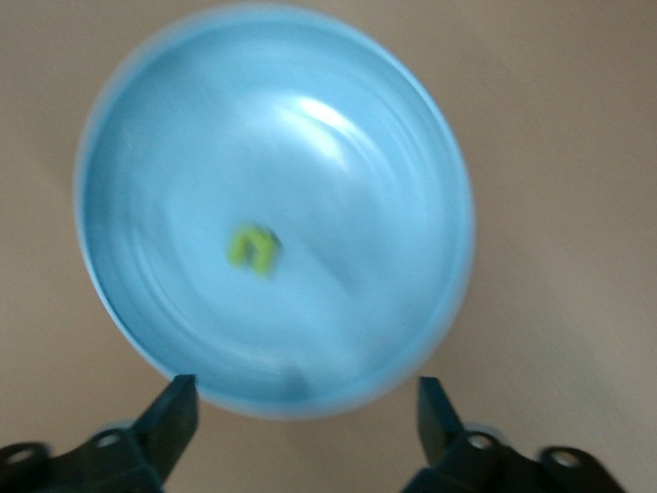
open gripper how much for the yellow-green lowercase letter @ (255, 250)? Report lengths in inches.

I'd estimate 1.0in.

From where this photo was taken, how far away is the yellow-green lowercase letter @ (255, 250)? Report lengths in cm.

About 21.7cm.

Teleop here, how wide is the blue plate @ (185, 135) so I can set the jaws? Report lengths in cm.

Approximately 19.8cm.

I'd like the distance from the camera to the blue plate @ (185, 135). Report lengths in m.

Approximately 0.210m.

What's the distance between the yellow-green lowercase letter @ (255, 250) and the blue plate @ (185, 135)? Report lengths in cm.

About 7.1cm.

